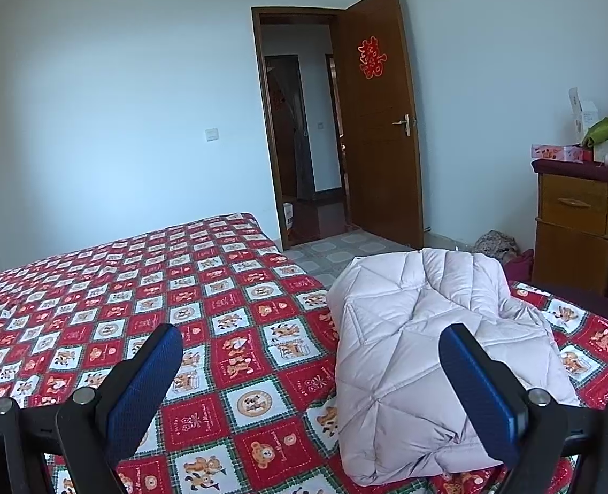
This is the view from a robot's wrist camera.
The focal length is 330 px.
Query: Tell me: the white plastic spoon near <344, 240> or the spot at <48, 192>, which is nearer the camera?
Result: I can't spot any white plastic spoon.
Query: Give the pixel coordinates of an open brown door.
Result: <381, 122>
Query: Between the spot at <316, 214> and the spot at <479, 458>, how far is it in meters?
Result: 3.74 meters
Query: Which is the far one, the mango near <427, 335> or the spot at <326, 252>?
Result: No mango in view, so I can't say.
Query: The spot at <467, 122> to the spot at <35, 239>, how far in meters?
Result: 3.22 meters
